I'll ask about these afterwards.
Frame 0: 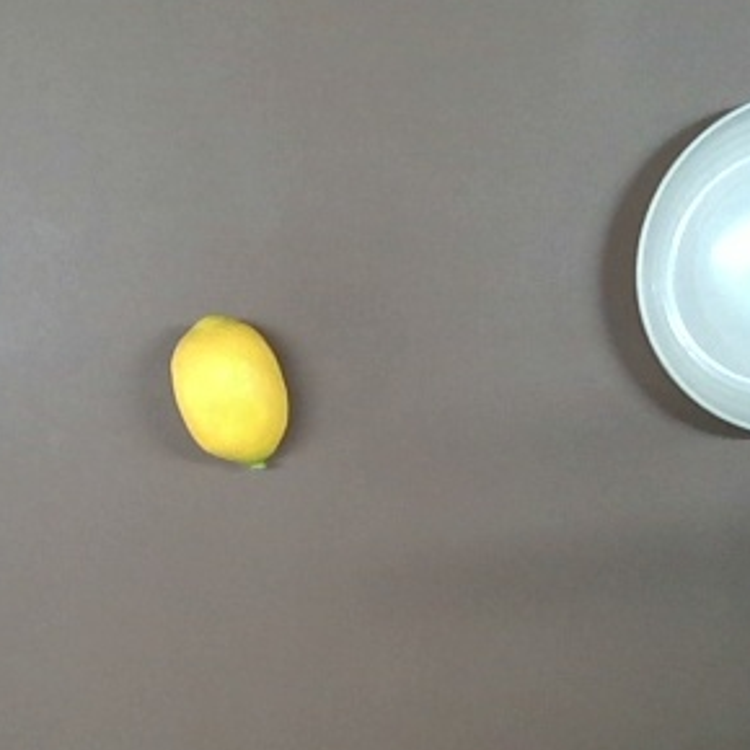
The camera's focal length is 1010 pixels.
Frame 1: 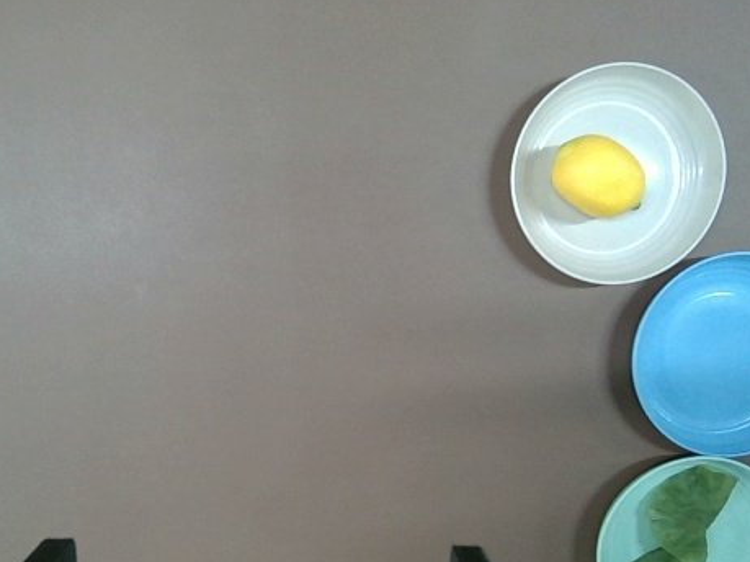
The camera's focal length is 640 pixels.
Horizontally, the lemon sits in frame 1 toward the right.
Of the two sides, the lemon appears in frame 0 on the left.
